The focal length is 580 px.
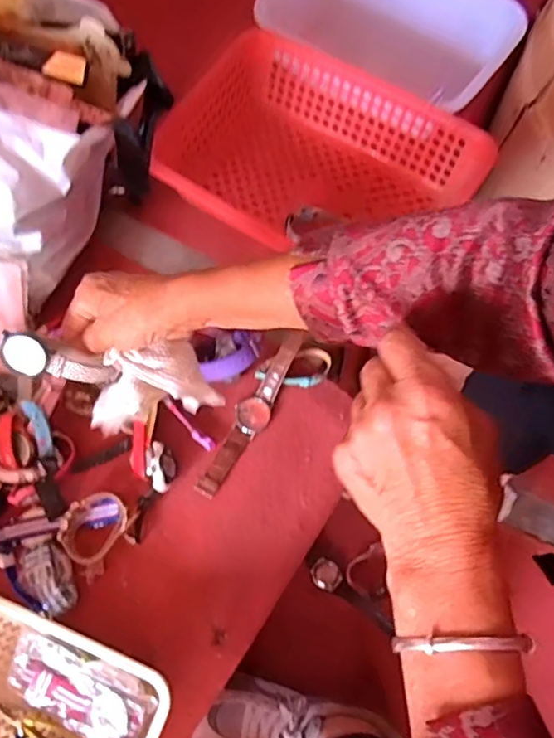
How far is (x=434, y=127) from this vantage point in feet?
2.194

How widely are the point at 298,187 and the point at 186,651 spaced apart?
0.532m

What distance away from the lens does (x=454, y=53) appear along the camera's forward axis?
0.825 m

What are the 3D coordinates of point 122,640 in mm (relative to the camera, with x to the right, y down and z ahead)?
(-143, 252, 519)

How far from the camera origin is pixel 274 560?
569mm

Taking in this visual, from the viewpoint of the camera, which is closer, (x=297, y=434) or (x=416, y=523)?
(x=416, y=523)

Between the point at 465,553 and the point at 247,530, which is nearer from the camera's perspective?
the point at 465,553

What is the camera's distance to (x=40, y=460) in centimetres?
55.6

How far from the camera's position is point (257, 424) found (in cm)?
59.8

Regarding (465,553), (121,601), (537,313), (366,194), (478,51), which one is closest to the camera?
(465,553)

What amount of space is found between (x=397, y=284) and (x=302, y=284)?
0.197 ft

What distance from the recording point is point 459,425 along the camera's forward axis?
26.6cm

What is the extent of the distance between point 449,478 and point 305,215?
474 mm

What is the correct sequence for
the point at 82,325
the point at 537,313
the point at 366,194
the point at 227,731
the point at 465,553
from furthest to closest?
the point at 366,194 > the point at 227,731 > the point at 82,325 > the point at 537,313 > the point at 465,553

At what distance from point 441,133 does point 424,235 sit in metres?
0.398

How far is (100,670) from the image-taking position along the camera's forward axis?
1.542 ft

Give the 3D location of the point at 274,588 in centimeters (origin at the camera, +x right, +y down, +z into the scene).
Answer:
(-0.3, 21.9, 56.5)

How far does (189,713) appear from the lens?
53.9cm

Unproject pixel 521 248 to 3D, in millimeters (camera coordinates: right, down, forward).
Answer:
(120, -58, 294)

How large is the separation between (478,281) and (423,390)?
0.301 feet

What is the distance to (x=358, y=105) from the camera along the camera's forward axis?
0.702m

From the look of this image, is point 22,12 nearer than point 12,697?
No

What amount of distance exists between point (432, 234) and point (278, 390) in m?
0.310
